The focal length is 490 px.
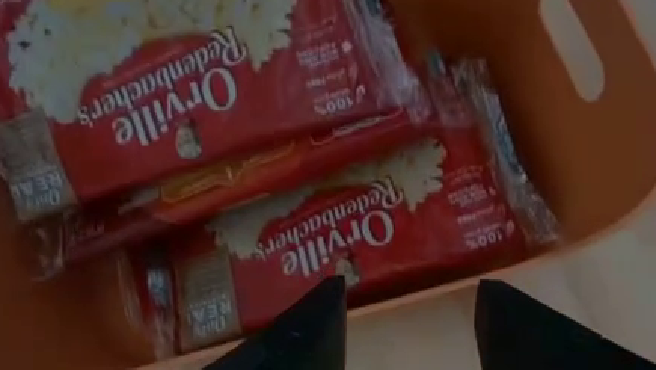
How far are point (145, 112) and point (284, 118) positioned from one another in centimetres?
5.8

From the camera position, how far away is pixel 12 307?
0.675ft

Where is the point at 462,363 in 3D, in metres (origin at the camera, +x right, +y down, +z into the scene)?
(0.071, 0.094, 0.246)

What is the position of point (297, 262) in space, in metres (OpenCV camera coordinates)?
(-0.013, 0.035, 0.224)

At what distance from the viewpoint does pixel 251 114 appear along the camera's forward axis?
214 millimetres

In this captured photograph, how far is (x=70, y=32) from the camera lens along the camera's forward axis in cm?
21.8

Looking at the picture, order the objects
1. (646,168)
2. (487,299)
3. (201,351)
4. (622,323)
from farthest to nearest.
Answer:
(622,323) > (201,351) > (646,168) > (487,299)

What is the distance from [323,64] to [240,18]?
3.9 cm

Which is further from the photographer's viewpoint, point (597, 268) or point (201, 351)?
point (597, 268)

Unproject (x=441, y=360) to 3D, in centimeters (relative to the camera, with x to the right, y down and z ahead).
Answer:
(6.0, 9.2, 24.8)

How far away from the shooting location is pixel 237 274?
226 millimetres

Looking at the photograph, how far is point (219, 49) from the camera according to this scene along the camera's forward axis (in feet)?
0.705

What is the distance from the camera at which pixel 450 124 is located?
0.792 feet

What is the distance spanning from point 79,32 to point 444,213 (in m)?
0.176

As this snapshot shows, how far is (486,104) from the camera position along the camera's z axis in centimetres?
24.7

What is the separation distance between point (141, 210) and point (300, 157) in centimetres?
7.6

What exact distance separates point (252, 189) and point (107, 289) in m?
0.105

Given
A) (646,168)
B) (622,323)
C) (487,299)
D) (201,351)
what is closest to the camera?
(487,299)

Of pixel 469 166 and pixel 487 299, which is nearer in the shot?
pixel 487 299

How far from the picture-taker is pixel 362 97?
8.36 inches

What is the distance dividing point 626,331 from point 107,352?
26.4cm

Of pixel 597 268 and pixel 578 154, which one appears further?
pixel 597 268

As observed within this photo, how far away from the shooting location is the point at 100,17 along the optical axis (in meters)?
0.217
